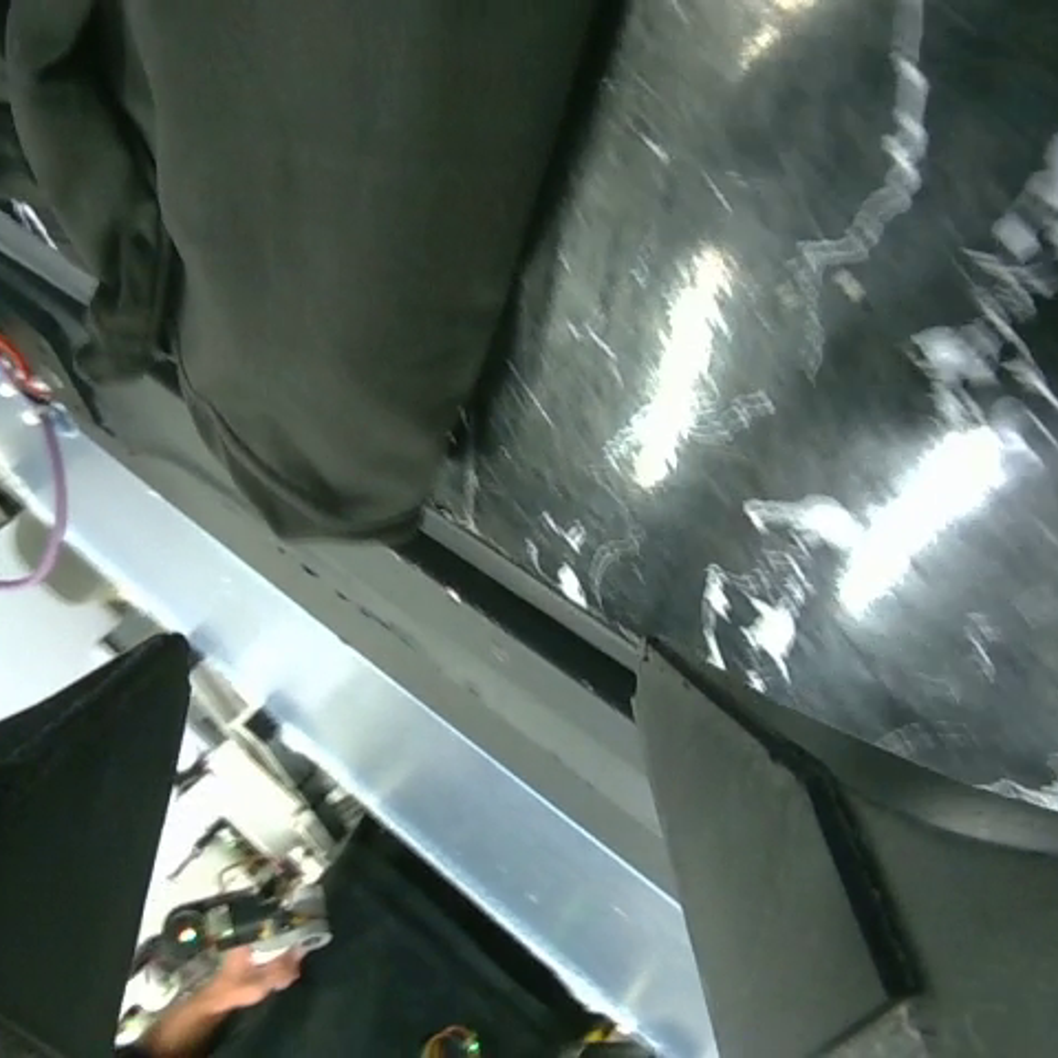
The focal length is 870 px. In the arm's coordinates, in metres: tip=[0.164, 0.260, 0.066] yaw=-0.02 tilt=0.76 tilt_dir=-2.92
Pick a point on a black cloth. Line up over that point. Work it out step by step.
Black cloth: pixel (292, 186)
Going straight down, the gripper lands at: (606, 447)
Gap right in the image ≈ -0.052 m
Gap up in the image ≈ 0.050 m
Image right, in the arm's axes = (cos(yaw), sin(yaw)) = (cos(-0.02), sin(-0.02)) = (1.000, -0.020)
Image up, in the arm's axes = (-sin(yaw), cos(yaw)) = (0.020, 1.000)
Move = gap right × image right + gap up × image up = -0.052 × (1.000, -0.020) + 0.050 × (0.020, 1.000) = (-0.051, 0.051) m
Goal = tip + move = (0.164, 0.260) + (-0.051, 0.051) = (0.113, 0.311) m
Length of the move = √((-0.051)² + 0.051²) = 0.072 m
Lined up before moving (within 0.02 m)? 0.072 ≥ 0.02, so no
